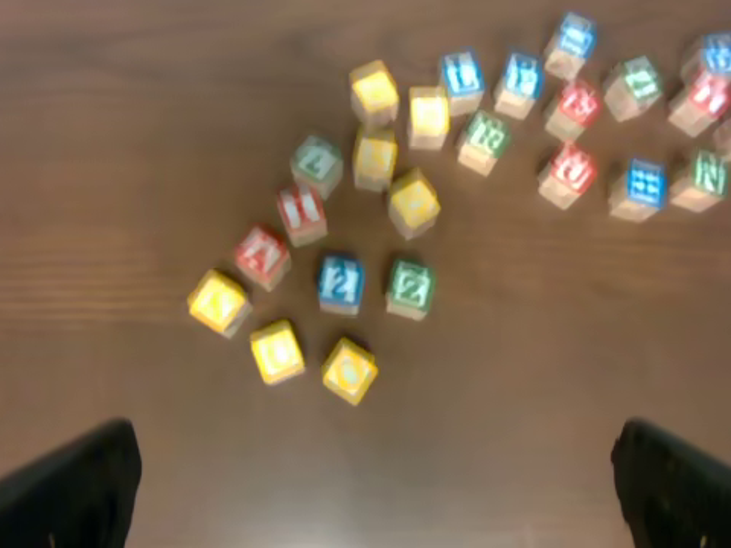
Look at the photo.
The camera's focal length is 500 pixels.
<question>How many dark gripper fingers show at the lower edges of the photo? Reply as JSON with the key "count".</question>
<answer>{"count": 2}</answer>
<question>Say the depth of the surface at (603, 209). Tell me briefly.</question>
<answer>Approximately 42.1 cm.</answer>
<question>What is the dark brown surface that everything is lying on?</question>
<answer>A wooden tabletop</answer>
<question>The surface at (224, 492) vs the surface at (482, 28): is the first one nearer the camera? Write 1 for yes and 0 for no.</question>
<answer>1</answer>
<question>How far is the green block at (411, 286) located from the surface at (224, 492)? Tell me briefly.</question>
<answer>Estimated: 19.9 cm.</answer>
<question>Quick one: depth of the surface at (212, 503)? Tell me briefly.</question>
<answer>34.9 cm, roughly.</answer>
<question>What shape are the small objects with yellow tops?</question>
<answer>Cubes</answer>
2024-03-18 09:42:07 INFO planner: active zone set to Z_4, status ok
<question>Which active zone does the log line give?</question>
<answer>Z_4</answer>
